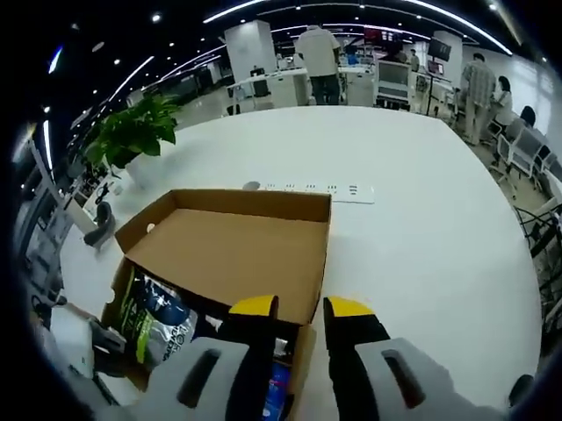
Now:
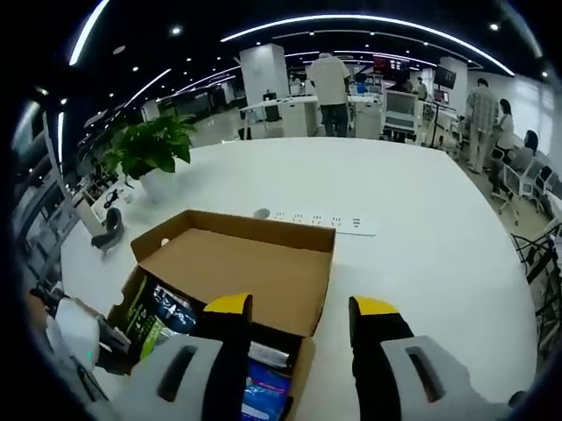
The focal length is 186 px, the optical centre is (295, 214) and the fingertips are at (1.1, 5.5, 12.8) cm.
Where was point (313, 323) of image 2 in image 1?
[310, 308]
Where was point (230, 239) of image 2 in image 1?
[219, 216]
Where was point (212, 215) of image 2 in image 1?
[199, 191]
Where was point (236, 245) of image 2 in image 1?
[225, 222]
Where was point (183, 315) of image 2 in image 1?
[173, 306]
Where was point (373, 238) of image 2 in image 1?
[371, 206]
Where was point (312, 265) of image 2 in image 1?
[307, 237]
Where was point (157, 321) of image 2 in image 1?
[147, 315]
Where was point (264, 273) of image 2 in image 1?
[254, 251]
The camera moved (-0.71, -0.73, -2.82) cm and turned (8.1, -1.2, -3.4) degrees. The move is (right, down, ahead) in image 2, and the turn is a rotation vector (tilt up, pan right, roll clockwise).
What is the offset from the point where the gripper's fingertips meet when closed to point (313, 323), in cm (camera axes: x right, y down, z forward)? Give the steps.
Same point in image 1: (310, 308)
Lens distortion: too large to triangulate
Depth by eye: about 15.8 cm
Right of the camera: about 1.7 cm
Down from the camera: about 10.7 cm
From the fingertips = (right, down, depth) - fingertips = (1.7, 10.7, 15.8) - (1.1, 5.5, 12.8) = (0.6, 5.2, 3.0) cm
Between the fingers? no
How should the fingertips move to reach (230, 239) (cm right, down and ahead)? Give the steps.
Same point in image 1: (219, 216)
Lens distortion: too large to triangulate
Depth by eye: about 31.4 cm
Right of the camera: about -11.7 cm
Down from the camera: about 4.4 cm
From the fingertips = (right, down, depth) - fingertips = (-11.7, 4.4, 31.4) - (1.1, 5.5, 12.8) = (-12.8, -1.1, 18.6) cm
Between the fingers? no
